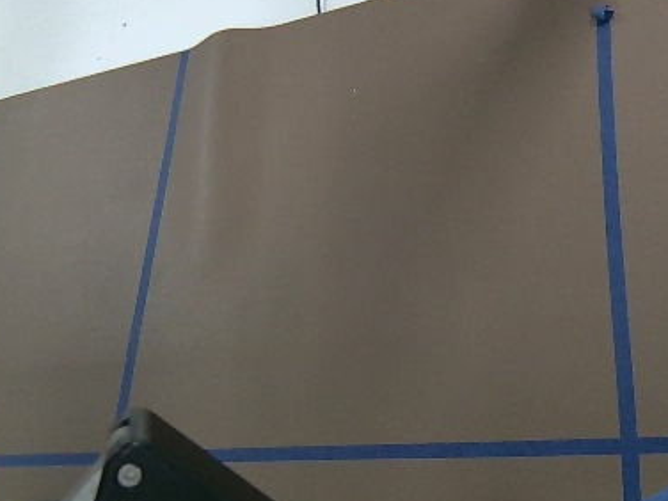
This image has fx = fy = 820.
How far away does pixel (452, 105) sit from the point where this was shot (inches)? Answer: The camera is 25.7 inches from pixel (452, 105).
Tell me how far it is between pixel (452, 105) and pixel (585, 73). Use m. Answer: roughly 0.104 meters
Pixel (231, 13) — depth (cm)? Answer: The camera is 98.7 centimeters from pixel (231, 13).
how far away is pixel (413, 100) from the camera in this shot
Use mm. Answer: Somewhere near 672 millimeters.
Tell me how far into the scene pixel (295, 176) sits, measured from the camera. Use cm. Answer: 69.7 centimeters from the camera.
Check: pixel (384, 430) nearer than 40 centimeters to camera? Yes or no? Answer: No
